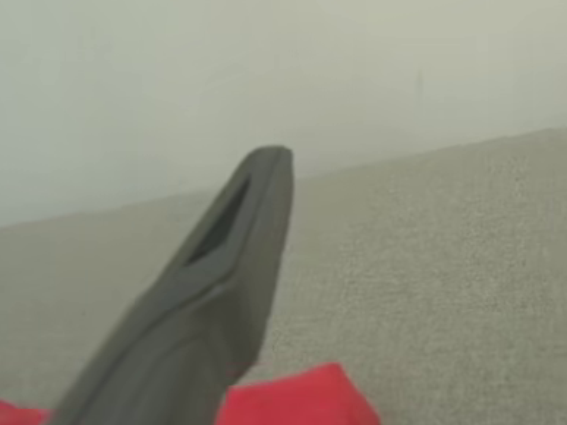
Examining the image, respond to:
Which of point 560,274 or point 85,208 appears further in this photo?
point 85,208

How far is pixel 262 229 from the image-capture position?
97 millimetres

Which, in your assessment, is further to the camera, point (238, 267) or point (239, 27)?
point (239, 27)

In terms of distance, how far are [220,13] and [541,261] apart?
41.0cm

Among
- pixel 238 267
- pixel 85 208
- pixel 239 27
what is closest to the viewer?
pixel 238 267

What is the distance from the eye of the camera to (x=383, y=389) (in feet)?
0.925

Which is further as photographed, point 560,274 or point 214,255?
point 560,274

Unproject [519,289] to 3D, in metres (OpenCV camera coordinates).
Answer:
(0.099, 0.033, 0.298)

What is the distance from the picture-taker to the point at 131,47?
67.9cm

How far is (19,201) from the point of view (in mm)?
828

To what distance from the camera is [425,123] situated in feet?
2.019

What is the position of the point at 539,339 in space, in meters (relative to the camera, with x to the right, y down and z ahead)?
(0.098, 0.049, 0.268)

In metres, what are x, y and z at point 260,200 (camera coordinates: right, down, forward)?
(-0.003, -0.002, 0.099)

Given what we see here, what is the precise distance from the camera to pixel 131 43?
678 millimetres

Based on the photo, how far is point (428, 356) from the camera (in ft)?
0.936

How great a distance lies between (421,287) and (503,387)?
0.250 feet

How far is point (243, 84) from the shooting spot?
658mm

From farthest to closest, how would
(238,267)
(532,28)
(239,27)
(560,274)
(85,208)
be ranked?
(85,208) → (239,27) → (532,28) → (560,274) → (238,267)

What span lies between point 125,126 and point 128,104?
24 millimetres

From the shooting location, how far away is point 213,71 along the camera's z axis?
2.174 ft

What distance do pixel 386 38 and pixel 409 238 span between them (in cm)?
27.3
